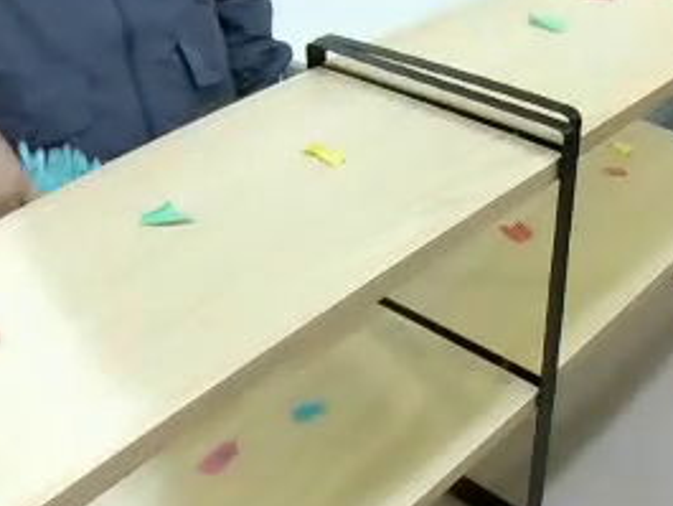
Operator: How far away does point (118, 186) sit from the point where this was shot?
Robot: About 50.2cm.
Operator: How far is point (273, 362) to the shelves @ (209, 247)?
Robot: About 8.5cm.
Operator: Give the depth of the shelves @ (209, 247) relative to the camera.
Robot: About 44.9cm.
Operator: Can you tell me whether point (608, 443) or point (562, 85) is closer to the camera?
Robot: Point (562, 85).
Operator: Is point (273, 362) less than 20cm out from the lens? (Y/N)
Robot: N.
Operator: Please compute the straight-line distance between point (420, 433) and point (118, 186).
Robot: About 24.7cm.
Operator: How much distance separates the camera from point (237, 138)?
Robot: About 54.0cm.
Operator: What's the z-distance of point (8, 75) from the camera?
Robot: About 76.8cm.
